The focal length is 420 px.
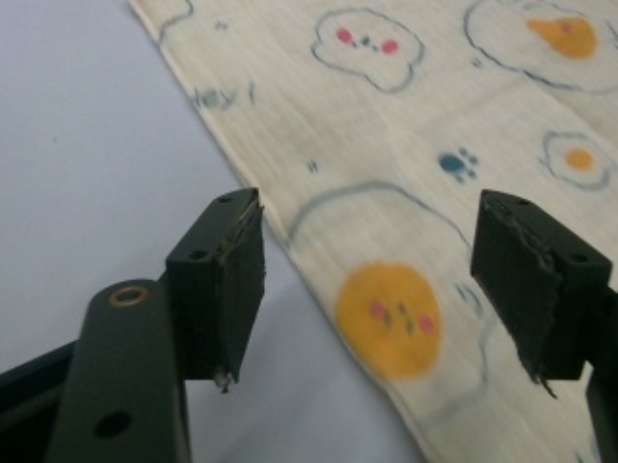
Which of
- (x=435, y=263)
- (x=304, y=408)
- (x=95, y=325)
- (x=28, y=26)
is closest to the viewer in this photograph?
(x=95, y=325)

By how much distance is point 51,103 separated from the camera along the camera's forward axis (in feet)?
0.557

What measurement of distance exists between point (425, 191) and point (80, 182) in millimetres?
123

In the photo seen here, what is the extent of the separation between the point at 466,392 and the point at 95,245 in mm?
123

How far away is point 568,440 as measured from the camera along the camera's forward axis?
111mm

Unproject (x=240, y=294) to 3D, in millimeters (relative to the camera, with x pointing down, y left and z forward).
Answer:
(13, 13, 85)

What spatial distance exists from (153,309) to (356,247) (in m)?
0.082

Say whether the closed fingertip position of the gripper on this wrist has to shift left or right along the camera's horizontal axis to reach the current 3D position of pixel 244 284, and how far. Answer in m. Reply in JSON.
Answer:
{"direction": "left", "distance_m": 0.032}

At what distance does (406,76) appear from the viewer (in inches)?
7.30

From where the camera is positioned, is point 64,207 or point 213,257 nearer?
point 213,257

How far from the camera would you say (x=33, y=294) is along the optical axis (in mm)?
130

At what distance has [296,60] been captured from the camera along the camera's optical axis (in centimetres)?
18.8

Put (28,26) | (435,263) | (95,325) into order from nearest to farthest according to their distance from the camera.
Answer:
1. (95,325)
2. (435,263)
3. (28,26)

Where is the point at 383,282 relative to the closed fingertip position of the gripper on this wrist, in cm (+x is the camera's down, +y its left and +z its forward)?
(1.0, -0.5, 2.2)

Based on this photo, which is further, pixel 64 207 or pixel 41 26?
pixel 41 26

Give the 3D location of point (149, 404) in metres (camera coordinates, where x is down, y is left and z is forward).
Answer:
(0.021, 0.019, 0.053)

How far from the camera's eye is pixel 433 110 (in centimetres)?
17.4

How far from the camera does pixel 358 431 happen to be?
11.3 cm

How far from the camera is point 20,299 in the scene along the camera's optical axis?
12.9 cm

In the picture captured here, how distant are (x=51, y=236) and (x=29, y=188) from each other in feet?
0.074

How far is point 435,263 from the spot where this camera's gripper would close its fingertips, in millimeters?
35

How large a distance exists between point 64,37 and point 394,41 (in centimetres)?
14.8

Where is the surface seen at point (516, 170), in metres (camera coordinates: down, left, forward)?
(-0.024, -0.082, 0.159)

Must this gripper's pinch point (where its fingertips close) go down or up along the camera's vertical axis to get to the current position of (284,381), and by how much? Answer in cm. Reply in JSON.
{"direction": "down", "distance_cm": 3.6}

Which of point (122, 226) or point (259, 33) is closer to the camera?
point (122, 226)

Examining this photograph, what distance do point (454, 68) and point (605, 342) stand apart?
0.158m

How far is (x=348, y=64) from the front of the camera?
18.8 centimetres
